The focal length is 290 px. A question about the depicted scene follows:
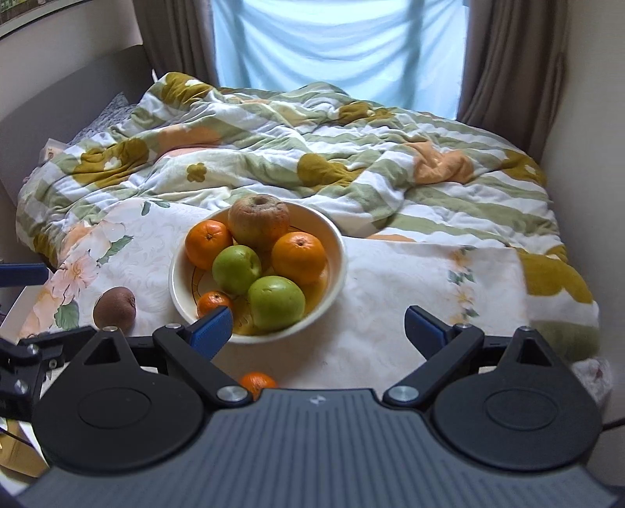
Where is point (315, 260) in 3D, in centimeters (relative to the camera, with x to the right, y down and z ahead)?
(-0.1, 2.0, 28.9)

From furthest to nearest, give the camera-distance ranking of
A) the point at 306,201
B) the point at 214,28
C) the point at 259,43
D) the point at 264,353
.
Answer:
the point at 259,43
the point at 214,28
the point at 306,201
the point at 264,353

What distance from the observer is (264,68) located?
53.78 inches

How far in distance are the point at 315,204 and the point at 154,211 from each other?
0.318 meters

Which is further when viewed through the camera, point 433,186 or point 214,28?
point 214,28

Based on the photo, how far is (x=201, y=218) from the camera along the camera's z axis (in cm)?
40.4

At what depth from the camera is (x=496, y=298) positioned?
289 millimetres

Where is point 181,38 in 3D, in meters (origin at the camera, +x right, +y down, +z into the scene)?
(-0.693, -1.037, 1.109)

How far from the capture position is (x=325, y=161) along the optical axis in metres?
0.734

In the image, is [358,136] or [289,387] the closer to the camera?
[289,387]

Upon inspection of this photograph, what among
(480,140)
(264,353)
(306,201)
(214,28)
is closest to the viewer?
(264,353)

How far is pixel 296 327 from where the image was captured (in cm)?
24.8

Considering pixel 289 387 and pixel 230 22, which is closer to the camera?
pixel 289 387

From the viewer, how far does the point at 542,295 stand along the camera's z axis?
1.279ft

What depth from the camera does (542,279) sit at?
0.407m

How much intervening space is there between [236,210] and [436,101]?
132.9 centimetres

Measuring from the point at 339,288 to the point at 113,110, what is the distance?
1.474 m

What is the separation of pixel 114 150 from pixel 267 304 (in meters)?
1.014

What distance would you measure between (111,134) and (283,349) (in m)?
1.138

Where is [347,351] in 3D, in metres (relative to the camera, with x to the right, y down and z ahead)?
(0.030, 0.107, 0.264)

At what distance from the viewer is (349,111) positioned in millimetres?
1032

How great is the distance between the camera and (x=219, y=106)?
2.847ft

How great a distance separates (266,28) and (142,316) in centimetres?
149.2
